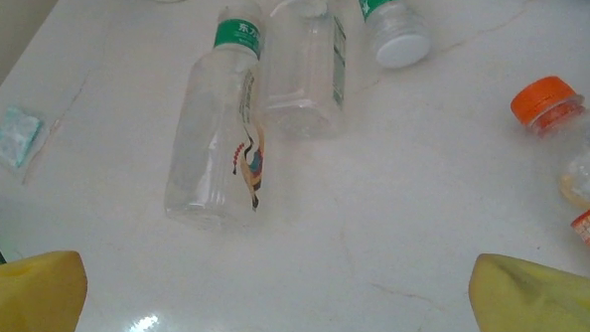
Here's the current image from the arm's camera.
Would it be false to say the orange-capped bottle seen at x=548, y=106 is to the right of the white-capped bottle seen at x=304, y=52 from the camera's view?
no
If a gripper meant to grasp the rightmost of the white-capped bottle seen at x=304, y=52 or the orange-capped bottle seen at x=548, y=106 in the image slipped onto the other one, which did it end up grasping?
the white-capped bottle
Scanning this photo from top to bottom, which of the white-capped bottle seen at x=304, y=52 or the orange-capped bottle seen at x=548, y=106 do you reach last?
the orange-capped bottle
